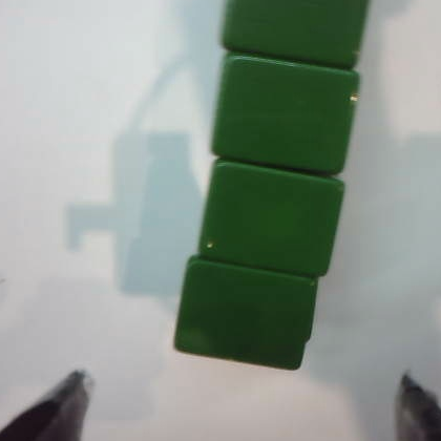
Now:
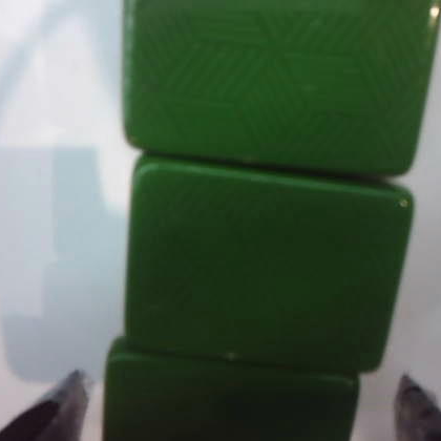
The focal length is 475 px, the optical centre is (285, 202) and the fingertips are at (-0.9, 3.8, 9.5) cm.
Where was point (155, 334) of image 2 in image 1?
[215, 250]
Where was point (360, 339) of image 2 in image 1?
[317, 257]
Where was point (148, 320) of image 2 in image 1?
[212, 242]
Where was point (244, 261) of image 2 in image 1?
[261, 212]
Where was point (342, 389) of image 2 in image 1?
[308, 285]
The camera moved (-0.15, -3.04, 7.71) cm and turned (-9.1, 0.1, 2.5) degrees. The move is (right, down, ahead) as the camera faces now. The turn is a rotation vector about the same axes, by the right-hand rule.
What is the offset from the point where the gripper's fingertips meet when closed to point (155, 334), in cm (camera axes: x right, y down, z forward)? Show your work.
Match in image 1: (215, 250)
Lens distortion: small
Corrected for the turn = (215, 250) rotated by (9.1, -0.1, -2.5) degrees = (215, 177)
Parallax in y = 177 - 334 = -157 px
Pixels from centre = 177 - 202 = -25 px
Depth = (focal length × move down - pixels from centre × move ahead) / parallax = (475 × (-3.04) - (-25) × 7.71) / (-157) = (-1444 - (-192.75)) / (-157) = -1251.25 / (-157) = 8.0 cm
Right of the camera = (x - centre x) × depth / focal length = (155 - 285) × 8.0 / 475 = -2.2 cm
Down from the camera = (y - centre y) × depth / focal length = (334 - 202) × 8.0 / 475 = 2.2 cm
From the fingertips = (right, down, depth) - fingertips = (-2.2, 2.2, 8.0) - (-0.9, 3.8, 9.5) = (-1.3, -1.6, -1.5) cm
Between the fingers? no
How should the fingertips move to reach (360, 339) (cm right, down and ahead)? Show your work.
Match in image 1: (317, 257)
Lens distortion: small
Corrected for the turn = (317, 257) rotated by (9.1, -0.1, -2.5) degrees = (317, 180)
Parallax in y = 180 - 339 = -159 px
Pixels from centre = 180 - 202 = -22 px
Depth = (focal length × move down - pixels from centre × move ahead) / parallax = (475 × (-3.04) - (-22) × 7.71) / (-159) = (-1444 - (-169.62)) / (-159) = -1274.38 / (-159) = 8.0 cm
Right of the camera = (x - centre x) × depth / focal length = (360 - 285) × 8.0 / 475 = 1.3 cm
Down from the camera = (y - centre y) × depth / focal length = (339 - 202) × 8.0 / 475 = 2.3 cm
From the fingertips = (right, down, depth) - fingertips = (1.3, 2.3, 8.0) - (-0.9, 3.8, 9.5) = (2.2, -1.5, -1.5) cm
Between the fingers? no
